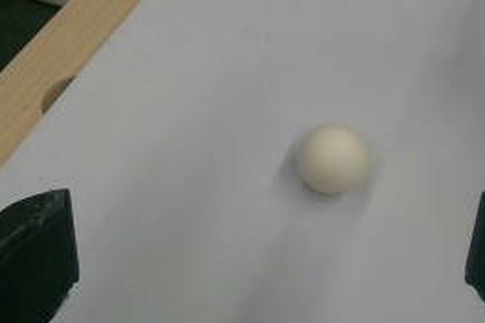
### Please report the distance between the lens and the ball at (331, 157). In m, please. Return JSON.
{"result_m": 0.219}

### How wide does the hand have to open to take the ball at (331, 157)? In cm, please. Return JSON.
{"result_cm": 4.1}

